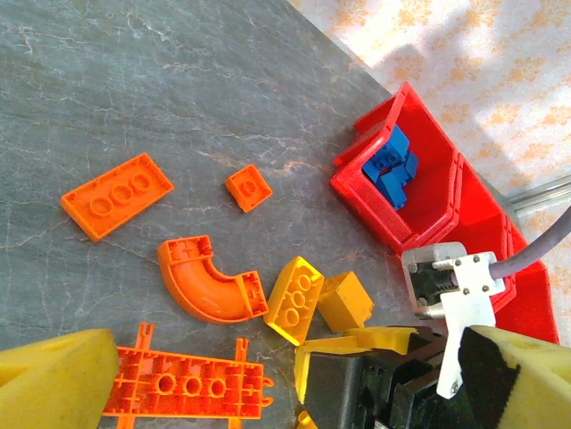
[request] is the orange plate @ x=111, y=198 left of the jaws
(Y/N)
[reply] Y.
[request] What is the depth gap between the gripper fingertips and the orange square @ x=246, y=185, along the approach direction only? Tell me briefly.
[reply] 0.211 m.
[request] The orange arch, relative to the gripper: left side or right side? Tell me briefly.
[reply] It's left for the orange arch.
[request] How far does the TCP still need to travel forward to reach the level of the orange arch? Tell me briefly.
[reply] 0.122 m from the fingertips.
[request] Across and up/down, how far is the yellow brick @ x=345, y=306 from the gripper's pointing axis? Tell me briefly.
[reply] It's 0.049 m right and 0.120 m down.
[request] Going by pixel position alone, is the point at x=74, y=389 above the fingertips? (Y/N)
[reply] N.
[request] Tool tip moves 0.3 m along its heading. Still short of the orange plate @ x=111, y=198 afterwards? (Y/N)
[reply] N.
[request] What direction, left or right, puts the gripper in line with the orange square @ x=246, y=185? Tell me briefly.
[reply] Easy: left.
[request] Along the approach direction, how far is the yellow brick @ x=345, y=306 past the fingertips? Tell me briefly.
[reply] 0.158 m from the fingertips.
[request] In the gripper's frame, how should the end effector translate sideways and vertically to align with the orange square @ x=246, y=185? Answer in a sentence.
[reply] It's 0.034 m left and 0.036 m down in the gripper's frame.
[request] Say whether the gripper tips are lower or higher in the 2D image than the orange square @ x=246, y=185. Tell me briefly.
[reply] The gripper tips are lower in the 2D image.
